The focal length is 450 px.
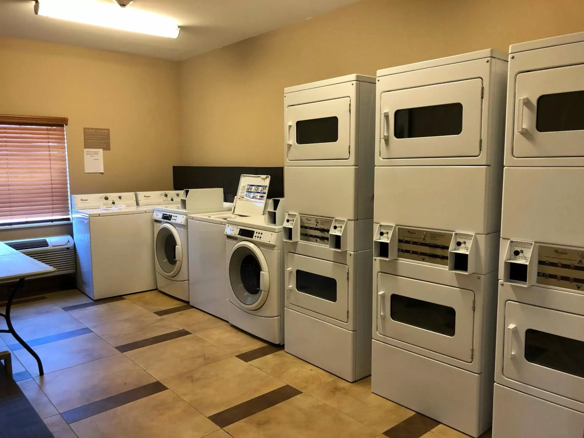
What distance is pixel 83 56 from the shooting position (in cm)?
506

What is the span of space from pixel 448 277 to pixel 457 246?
0.56ft

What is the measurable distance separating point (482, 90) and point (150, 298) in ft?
12.3

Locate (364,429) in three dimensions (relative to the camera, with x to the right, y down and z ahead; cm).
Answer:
(38, 109, 236)

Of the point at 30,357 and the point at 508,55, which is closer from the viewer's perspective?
the point at 508,55

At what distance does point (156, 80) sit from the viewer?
5.62 metres

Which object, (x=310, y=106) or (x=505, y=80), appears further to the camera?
(x=310, y=106)

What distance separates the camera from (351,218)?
2750mm

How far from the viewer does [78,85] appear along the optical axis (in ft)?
16.6

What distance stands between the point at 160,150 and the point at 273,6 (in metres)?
2.71

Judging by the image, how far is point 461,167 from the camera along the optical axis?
220cm

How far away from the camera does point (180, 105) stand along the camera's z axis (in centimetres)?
586

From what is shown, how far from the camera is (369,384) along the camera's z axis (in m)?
2.84

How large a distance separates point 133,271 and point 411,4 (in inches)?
142

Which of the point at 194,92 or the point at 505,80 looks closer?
the point at 505,80

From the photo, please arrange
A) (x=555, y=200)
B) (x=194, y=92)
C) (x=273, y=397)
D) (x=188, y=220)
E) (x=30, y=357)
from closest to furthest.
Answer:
(x=555, y=200) → (x=273, y=397) → (x=30, y=357) → (x=188, y=220) → (x=194, y=92)

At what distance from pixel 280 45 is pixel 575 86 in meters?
3.00

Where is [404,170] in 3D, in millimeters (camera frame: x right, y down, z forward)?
(603, -259, 2439)

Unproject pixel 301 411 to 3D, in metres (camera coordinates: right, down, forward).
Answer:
(0.05, 1.07, 2.54)

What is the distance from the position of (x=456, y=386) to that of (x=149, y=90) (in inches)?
190

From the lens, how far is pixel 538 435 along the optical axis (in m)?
2.02

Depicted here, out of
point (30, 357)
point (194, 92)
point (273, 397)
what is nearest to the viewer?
point (273, 397)

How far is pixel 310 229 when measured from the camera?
3.02 m
